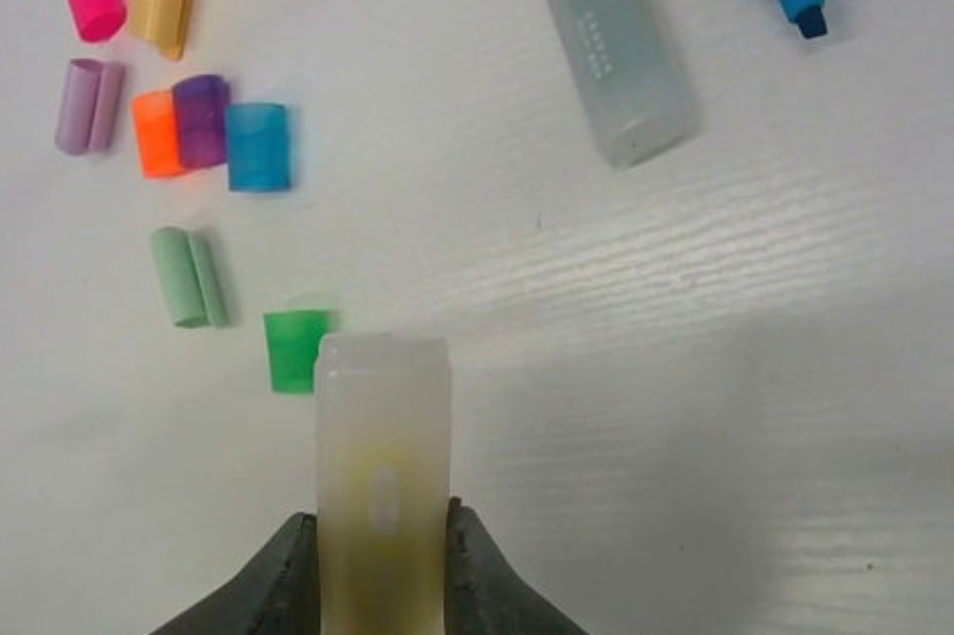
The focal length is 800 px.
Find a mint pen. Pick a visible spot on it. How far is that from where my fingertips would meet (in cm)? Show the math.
Where the fingertips would meet: at (384, 530), depth ≈ 14.9 cm
Mint pen: at (626, 79), depth ≈ 20.6 cm
Ahead = object depth - fingertip depth = 20.6 - 14.9 = 5.7 cm
Right of the fingertips ≈ 6.1 cm
Down from the fingertips ≈ -11.0 cm
Total distance = sqrt(ahead^2 + right^2 + down^2) = sqrt(5.7^2 + 6.1^2 + (-11.0)^2) = 13.8 cm
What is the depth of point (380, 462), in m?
0.13
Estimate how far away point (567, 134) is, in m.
0.23
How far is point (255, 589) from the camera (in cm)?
10.3
